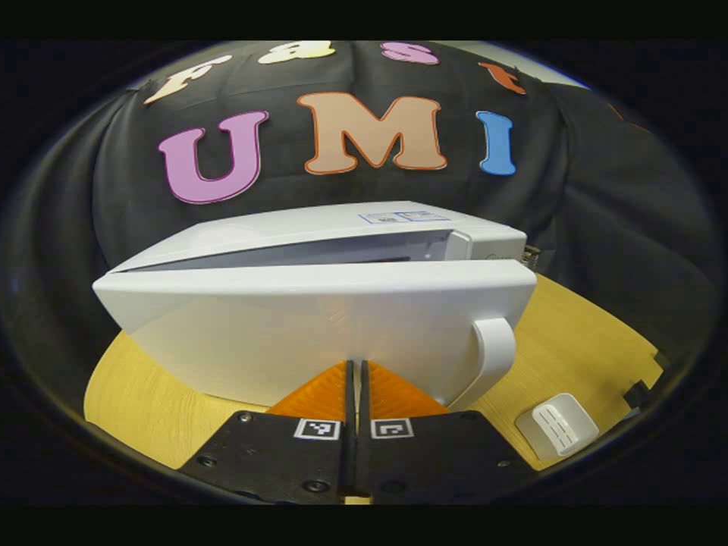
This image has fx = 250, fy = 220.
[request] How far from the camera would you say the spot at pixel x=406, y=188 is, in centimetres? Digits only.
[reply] 55
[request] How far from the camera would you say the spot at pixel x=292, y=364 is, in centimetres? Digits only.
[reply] 15
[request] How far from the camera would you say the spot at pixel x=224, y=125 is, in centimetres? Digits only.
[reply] 39
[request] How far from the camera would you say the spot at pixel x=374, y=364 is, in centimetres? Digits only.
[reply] 14
